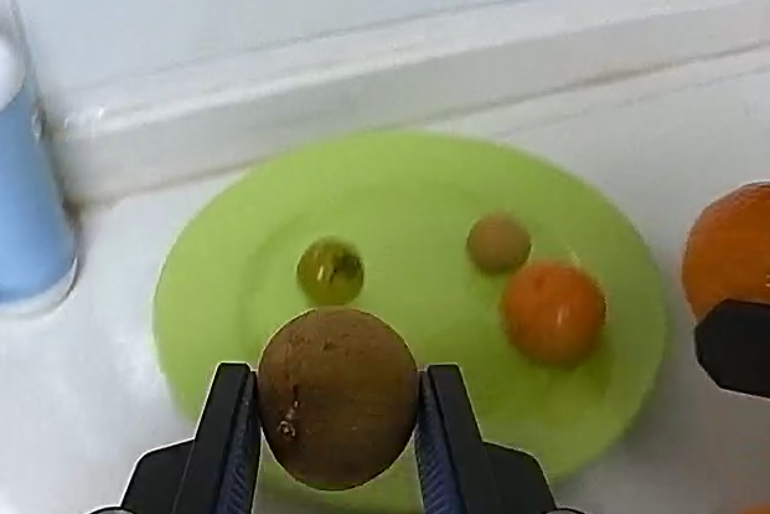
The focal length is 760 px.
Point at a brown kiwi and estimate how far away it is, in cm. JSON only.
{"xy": [340, 396], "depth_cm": 10.6}
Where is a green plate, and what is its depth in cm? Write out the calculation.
Location: (222, 294)
Opposite edges: (172, 249), (666, 338)
Size in pixels = √((666 - 172)² + (338 - 249)²) = 502 px
Real size ≈ 22.3 cm
Depth = focal length × real size / size in pixels = 760 × 22.3 / 502 = 33.8 cm
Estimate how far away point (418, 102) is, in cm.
44.7
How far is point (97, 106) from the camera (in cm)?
39.3
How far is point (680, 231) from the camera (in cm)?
37.0
